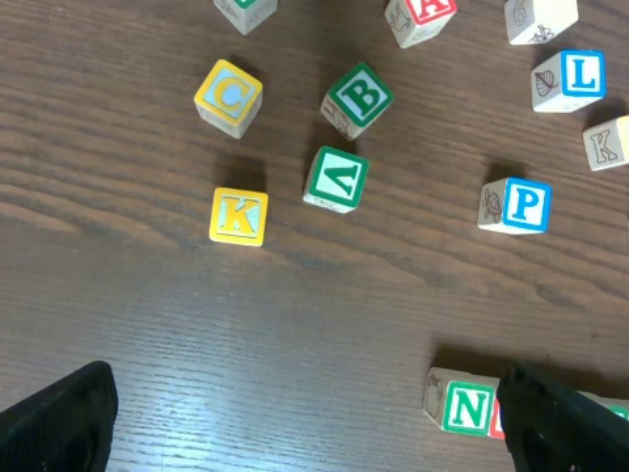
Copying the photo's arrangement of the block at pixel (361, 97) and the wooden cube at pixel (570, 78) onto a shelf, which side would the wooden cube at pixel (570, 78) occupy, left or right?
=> Right.
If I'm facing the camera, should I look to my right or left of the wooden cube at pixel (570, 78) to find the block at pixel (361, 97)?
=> Right.
